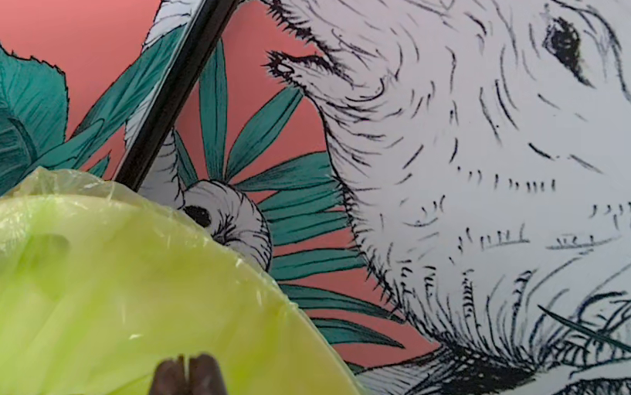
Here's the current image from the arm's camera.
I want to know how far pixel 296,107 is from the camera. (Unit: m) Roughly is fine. About 0.64 metres from the camera.
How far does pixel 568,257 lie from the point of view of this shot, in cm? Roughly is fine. The camera is 59 centimetres from pixel 568,257.
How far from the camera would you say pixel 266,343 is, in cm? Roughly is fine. Roughly 32 centimetres.
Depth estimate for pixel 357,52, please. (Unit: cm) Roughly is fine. Estimated at 60 centimetres.
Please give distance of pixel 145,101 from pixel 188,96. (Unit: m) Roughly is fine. Looks like 0.06 metres.
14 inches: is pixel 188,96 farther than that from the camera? yes
